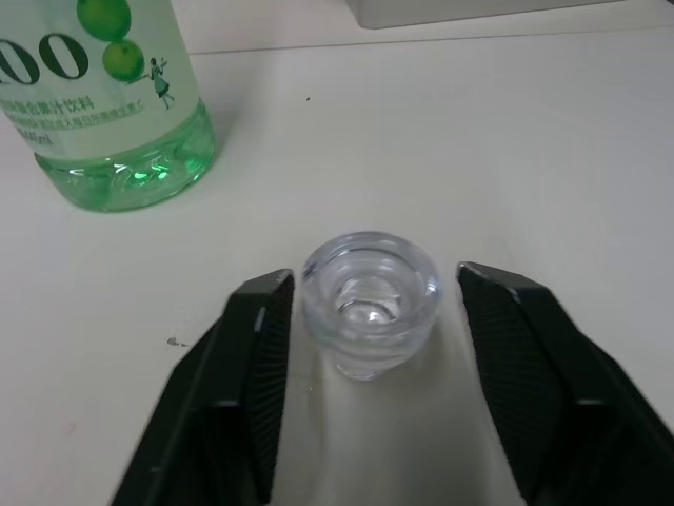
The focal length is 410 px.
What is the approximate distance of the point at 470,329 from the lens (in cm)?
9.9

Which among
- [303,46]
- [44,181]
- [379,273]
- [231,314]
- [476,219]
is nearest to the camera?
[231,314]

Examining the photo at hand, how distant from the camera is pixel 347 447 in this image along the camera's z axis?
0.289ft

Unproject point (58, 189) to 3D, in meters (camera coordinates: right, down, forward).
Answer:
(-0.101, -0.021, 0.148)

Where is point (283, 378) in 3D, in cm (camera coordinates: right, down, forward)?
(-1.2, 2.8, 8.9)

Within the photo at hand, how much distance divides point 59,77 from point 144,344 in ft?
0.258

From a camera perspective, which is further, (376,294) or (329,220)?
(329,220)

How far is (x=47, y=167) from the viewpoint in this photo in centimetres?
14.2

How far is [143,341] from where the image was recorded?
0.108 metres

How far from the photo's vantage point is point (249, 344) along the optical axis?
6.6 centimetres

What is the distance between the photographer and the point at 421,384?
0.310 feet

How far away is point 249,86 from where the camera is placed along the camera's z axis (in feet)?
0.670

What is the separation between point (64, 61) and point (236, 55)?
13.3 centimetres

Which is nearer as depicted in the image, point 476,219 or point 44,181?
point 476,219

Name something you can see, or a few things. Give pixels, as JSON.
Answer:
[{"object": "clear glass stopper", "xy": [369, 293]}]

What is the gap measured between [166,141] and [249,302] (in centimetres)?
8.9

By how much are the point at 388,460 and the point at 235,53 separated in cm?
22.4

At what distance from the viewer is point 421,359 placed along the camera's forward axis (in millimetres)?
98
